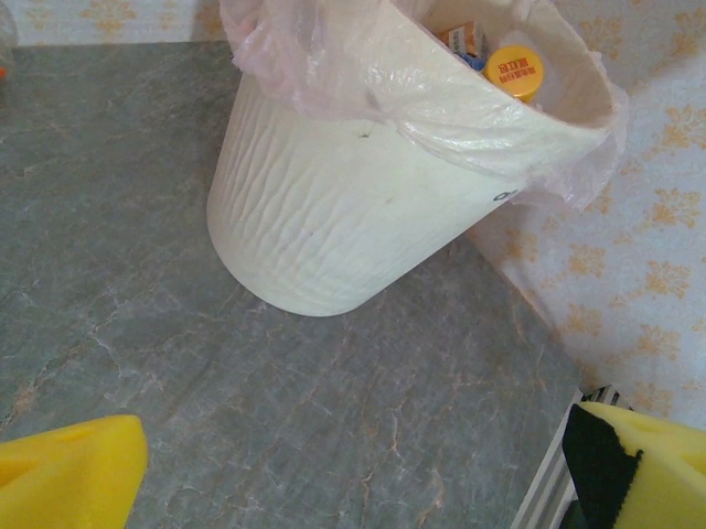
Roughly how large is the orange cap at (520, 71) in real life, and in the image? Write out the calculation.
Real size ≈ 3.0 cm
Edges: (490, 57), (541, 82)
Size in pixels = √((541 - 490)² + (82 - 57)²) = 57 px
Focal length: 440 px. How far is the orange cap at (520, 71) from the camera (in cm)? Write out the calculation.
Depth = focal length × real size / size in pixels = 440 × 3.0 / 57 = 23.2 cm
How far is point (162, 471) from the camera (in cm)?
32.2
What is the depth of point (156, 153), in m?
0.47
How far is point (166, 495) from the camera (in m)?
0.32
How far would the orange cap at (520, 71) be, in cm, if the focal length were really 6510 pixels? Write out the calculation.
Depth = focal length × real size / size in pixels = 6510 × 3.0 / 57 = 342.6 cm
